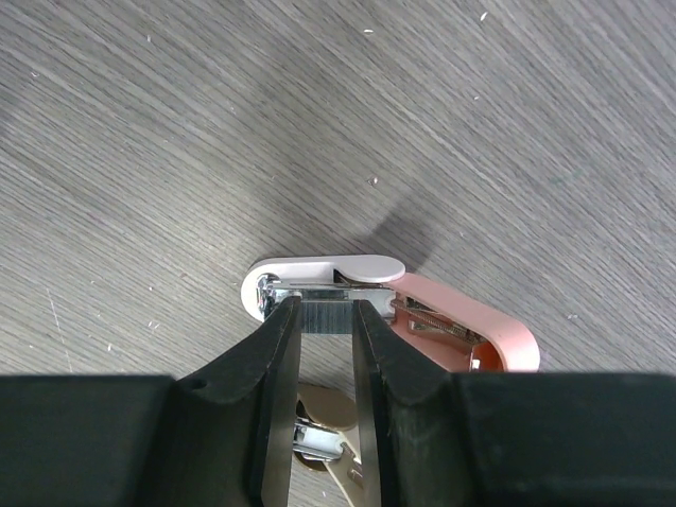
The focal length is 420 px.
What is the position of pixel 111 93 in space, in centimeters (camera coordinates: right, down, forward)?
(-8.2, -5.8, 15.0)

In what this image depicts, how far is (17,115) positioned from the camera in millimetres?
149

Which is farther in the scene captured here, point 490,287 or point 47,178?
point 490,287

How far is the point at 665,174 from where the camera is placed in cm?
17.8

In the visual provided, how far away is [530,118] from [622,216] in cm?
6.4

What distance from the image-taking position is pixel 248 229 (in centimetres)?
17.1

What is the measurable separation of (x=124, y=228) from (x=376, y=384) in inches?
5.31

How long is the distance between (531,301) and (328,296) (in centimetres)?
9.7

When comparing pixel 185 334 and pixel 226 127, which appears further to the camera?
pixel 185 334

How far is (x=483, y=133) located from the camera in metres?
0.17

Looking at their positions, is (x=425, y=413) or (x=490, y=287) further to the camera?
(x=490, y=287)

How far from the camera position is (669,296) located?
0.20m

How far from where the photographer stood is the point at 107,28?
143 mm

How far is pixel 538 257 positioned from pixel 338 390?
11.1 centimetres

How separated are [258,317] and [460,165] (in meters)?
0.10

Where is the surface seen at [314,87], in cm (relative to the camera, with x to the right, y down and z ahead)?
(-0.9, -6.2, 15.5)

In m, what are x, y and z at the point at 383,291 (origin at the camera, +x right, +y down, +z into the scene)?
(0.018, 0.015, 0.161)

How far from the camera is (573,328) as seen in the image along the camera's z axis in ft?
0.66

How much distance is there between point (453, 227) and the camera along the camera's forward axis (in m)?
0.18

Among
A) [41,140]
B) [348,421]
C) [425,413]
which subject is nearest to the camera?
[425,413]

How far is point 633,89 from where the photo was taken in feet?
0.54

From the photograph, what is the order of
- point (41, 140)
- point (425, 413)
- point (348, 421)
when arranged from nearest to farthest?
point (425, 413) < point (41, 140) < point (348, 421)

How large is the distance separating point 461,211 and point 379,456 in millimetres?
133
